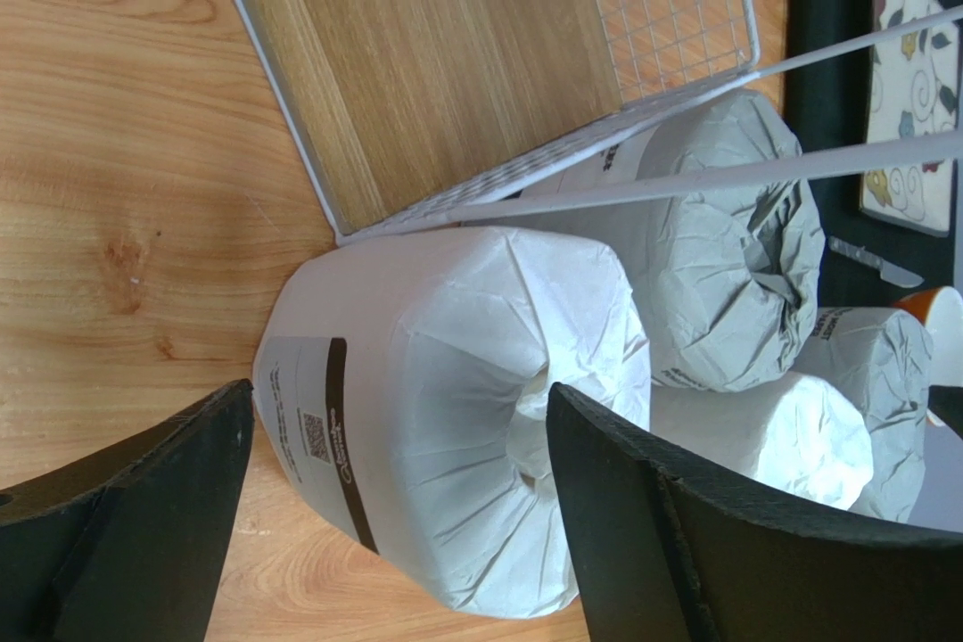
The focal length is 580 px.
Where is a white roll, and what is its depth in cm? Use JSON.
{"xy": [454, 442], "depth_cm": 14.0}
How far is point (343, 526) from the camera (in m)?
0.18
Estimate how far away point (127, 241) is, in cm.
20.0
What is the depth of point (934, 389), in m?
0.38
